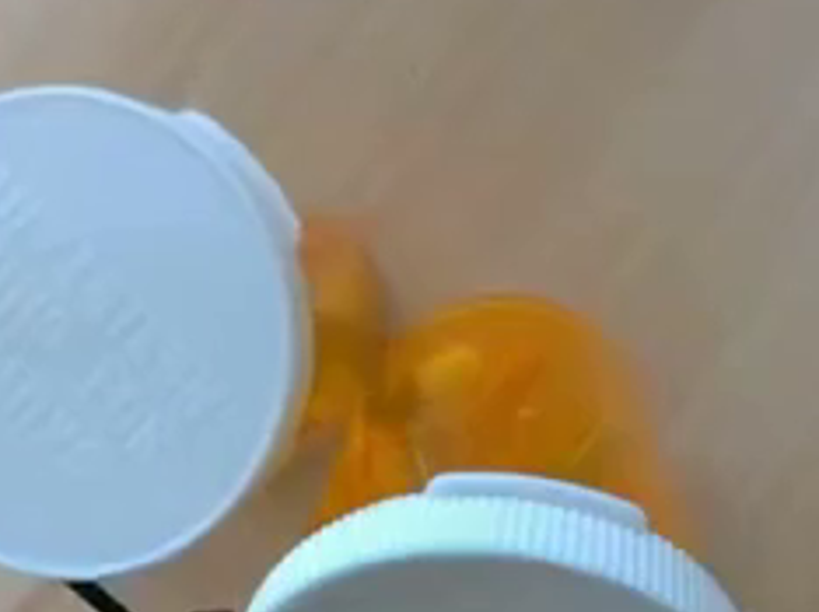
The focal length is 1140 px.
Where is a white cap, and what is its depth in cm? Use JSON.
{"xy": [71, 302], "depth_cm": 9.9}
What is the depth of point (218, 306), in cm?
9.7
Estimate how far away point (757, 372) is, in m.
0.158
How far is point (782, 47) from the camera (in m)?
0.151
